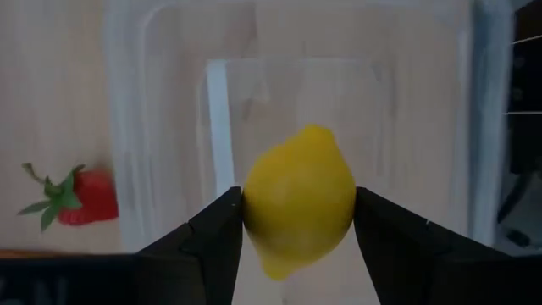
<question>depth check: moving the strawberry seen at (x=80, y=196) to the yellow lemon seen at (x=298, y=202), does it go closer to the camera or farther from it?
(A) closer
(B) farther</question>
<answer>(A) closer</answer>
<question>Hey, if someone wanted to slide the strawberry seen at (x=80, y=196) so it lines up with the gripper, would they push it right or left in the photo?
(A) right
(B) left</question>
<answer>(A) right</answer>
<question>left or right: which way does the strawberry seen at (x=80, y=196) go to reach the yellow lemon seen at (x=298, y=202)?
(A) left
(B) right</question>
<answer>(B) right</answer>
